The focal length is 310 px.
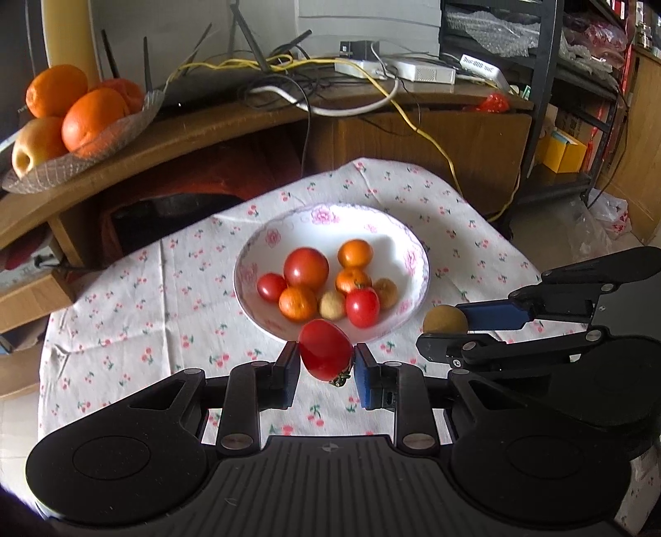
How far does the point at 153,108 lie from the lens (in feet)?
0.921

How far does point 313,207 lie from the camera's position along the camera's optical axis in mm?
340

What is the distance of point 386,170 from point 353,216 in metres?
0.117

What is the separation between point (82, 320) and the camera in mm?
281

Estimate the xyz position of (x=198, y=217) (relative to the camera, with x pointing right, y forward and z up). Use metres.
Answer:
(-0.197, 0.430, 0.093)

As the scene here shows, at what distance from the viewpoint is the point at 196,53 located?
45.7 centimetres

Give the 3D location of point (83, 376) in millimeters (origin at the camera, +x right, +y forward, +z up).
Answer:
(-254, 232, -101)

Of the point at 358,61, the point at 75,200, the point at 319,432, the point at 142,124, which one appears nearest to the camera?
the point at 319,432

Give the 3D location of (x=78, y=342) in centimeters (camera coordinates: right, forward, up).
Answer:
(-28.4, 25.8, -7.1)

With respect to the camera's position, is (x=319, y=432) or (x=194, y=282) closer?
(x=319, y=432)

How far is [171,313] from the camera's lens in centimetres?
29.0

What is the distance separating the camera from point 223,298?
11.88 inches

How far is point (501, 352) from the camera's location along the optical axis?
0.114 meters

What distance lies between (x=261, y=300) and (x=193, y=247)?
5.73 inches

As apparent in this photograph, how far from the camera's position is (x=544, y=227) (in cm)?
77.8

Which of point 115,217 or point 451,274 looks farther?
point 115,217

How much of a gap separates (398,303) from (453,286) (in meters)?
0.072

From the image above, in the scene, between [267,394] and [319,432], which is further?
[319,432]

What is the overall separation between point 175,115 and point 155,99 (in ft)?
0.179

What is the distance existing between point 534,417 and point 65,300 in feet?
1.482

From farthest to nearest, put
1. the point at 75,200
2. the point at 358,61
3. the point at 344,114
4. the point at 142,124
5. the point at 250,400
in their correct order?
the point at 358,61
the point at 344,114
the point at 142,124
the point at 75,200
the point at 250,400

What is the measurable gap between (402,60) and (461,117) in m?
0.183

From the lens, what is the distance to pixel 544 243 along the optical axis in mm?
734
